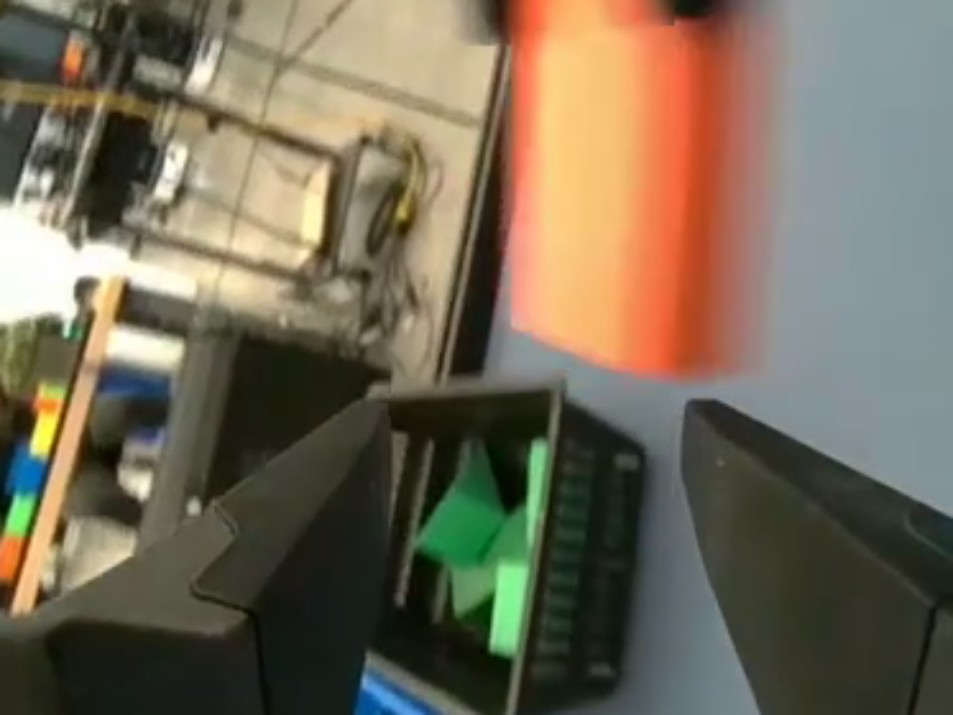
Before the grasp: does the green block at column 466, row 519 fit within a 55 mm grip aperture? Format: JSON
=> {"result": true}
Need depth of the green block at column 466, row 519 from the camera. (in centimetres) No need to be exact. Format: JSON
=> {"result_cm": 34}
